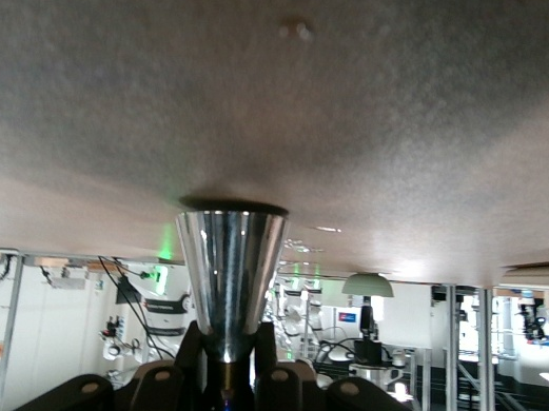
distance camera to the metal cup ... 12.9 cm
